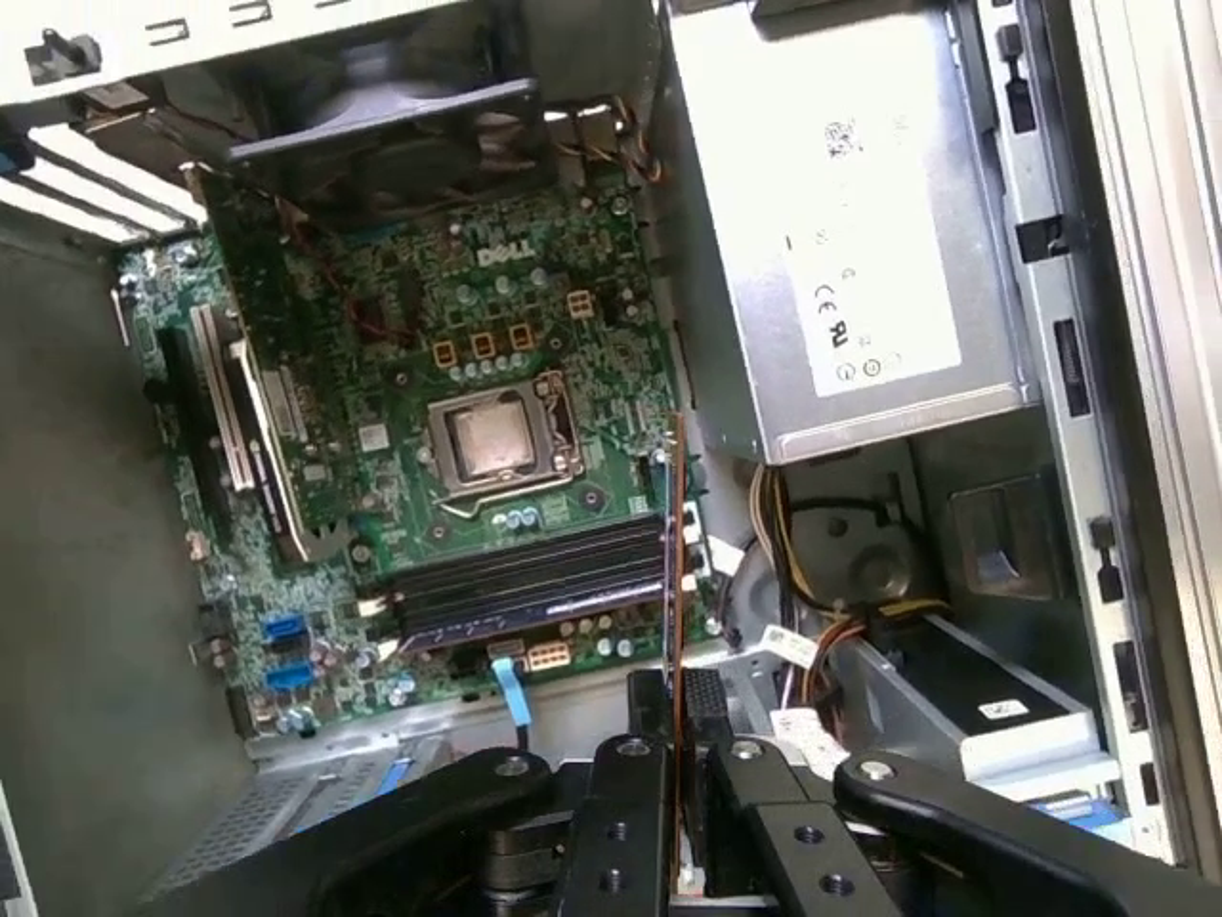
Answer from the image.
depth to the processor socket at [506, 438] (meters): 0.355
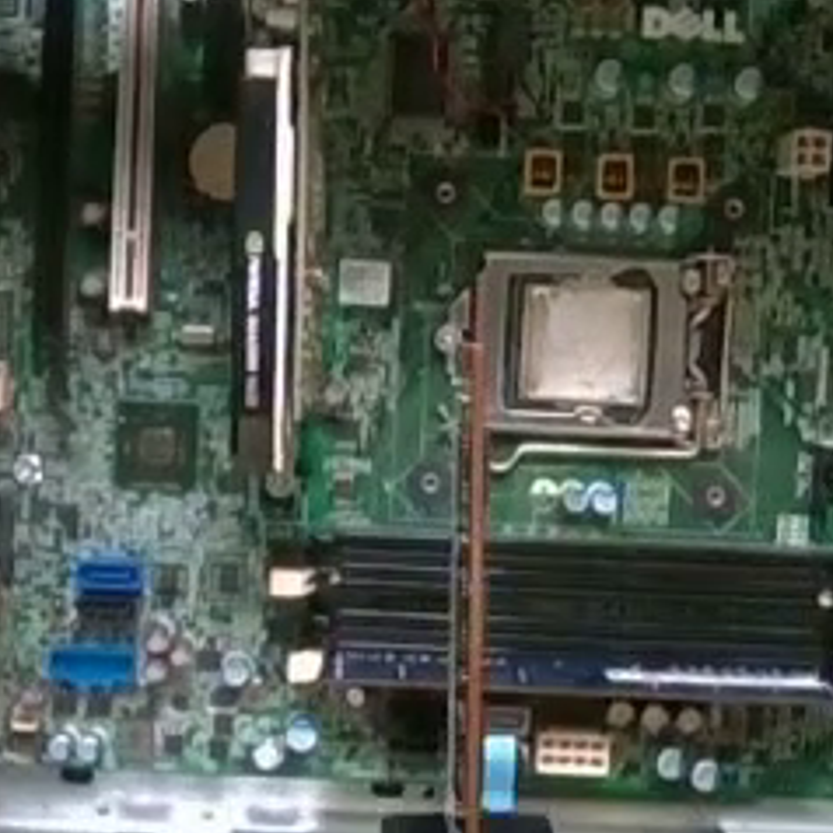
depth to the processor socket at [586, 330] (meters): 0.356
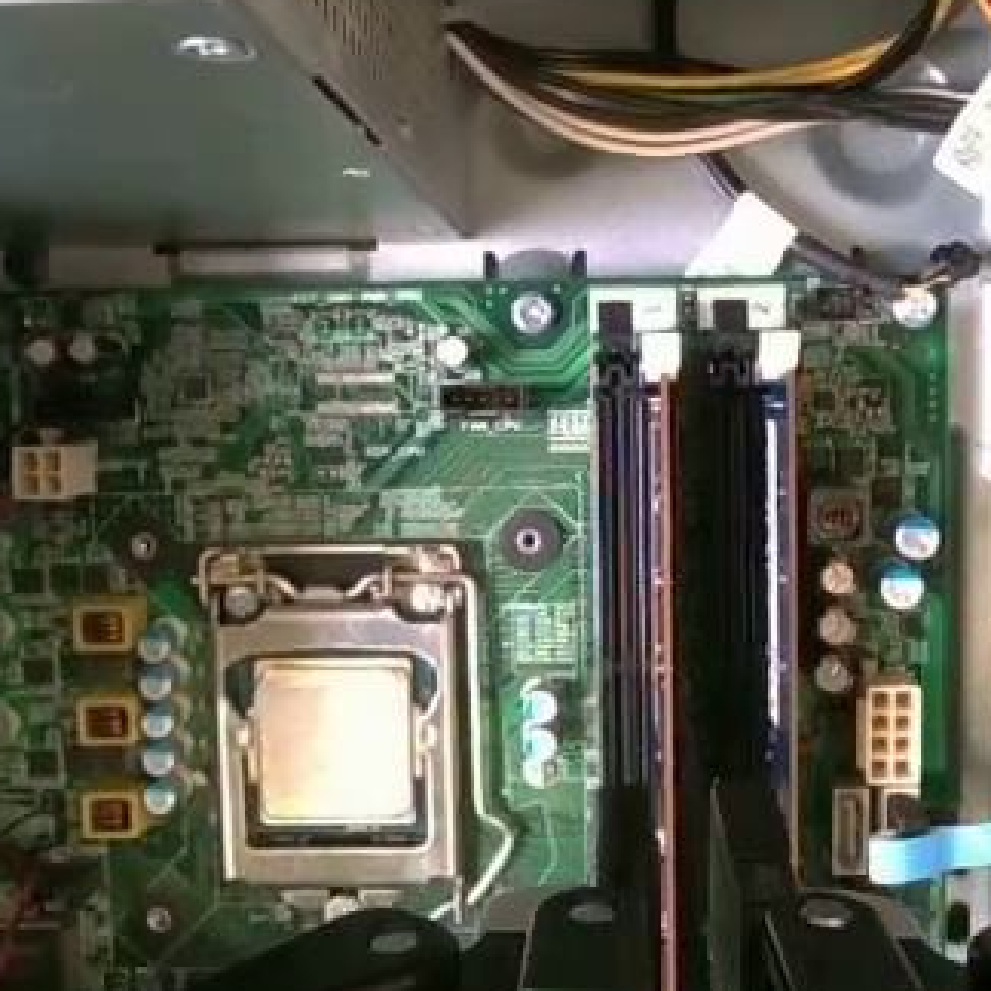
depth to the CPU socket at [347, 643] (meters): 0.231
